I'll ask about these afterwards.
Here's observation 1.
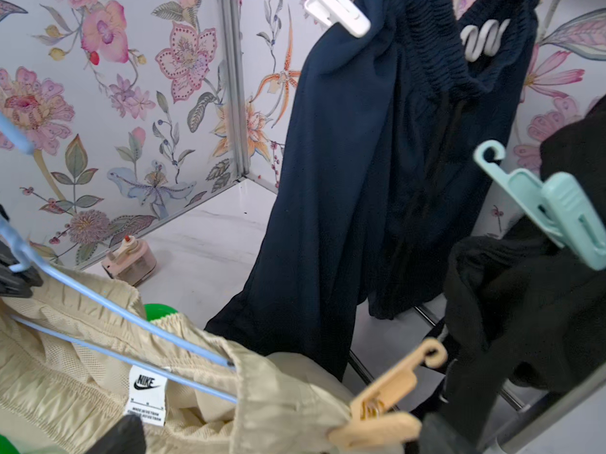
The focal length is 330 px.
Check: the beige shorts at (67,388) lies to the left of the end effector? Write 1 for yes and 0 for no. 1
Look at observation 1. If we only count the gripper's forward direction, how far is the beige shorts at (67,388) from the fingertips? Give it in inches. 4.6
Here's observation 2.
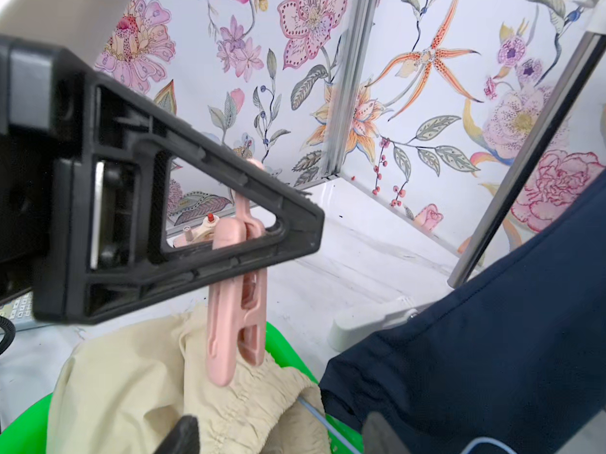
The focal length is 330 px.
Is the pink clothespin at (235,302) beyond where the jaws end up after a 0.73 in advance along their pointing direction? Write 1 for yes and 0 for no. 1
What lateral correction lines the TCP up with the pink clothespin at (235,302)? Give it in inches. left: 0.7
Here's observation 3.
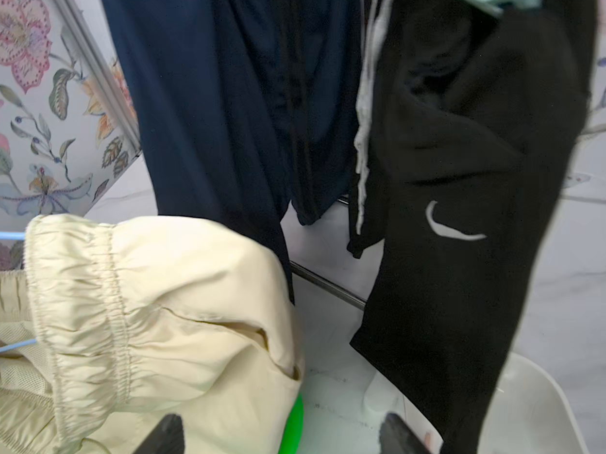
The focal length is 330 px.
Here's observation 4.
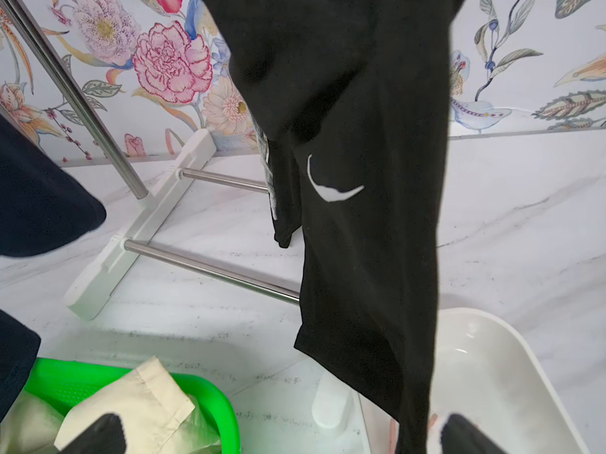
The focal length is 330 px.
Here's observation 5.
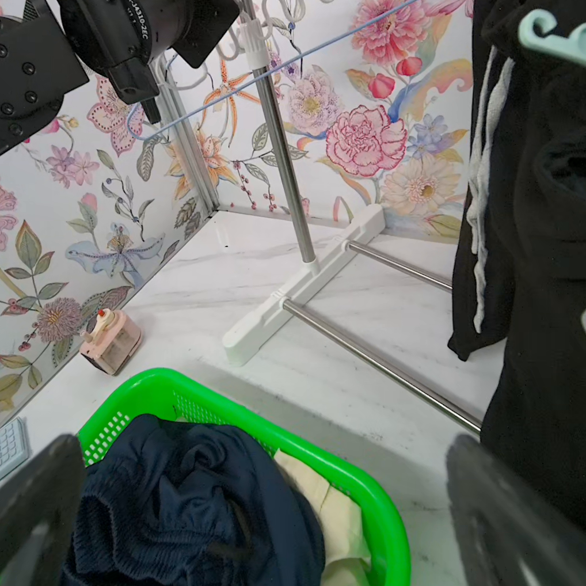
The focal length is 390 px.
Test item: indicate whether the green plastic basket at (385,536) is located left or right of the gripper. right
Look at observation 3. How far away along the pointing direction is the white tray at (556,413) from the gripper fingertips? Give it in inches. 6.8
